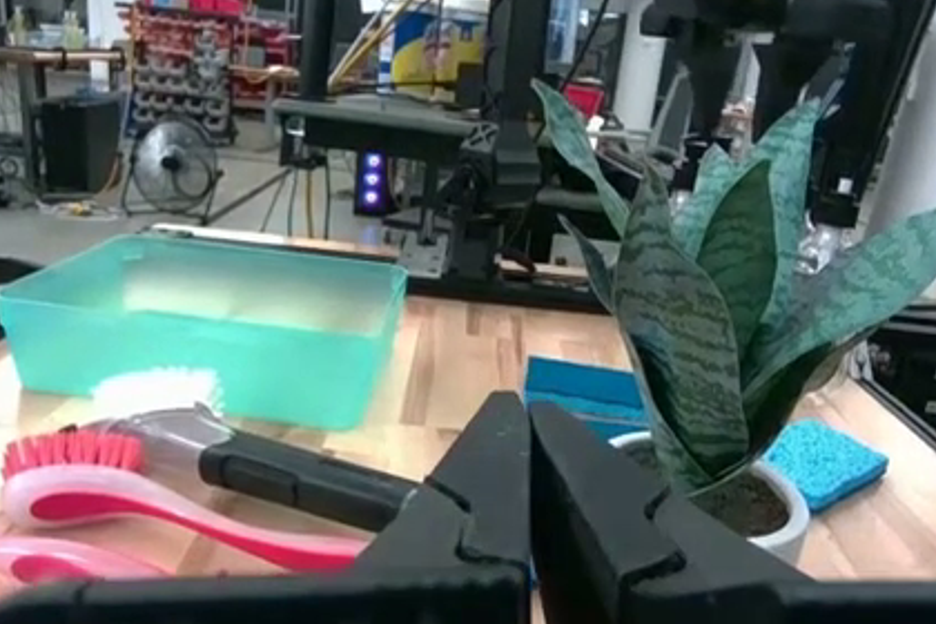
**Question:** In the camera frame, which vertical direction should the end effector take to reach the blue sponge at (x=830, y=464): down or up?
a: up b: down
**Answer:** b

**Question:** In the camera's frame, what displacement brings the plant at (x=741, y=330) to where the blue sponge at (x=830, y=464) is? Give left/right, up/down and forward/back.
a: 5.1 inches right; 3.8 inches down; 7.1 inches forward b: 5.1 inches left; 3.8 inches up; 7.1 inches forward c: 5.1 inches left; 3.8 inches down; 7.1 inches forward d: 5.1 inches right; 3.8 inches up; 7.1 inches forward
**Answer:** a

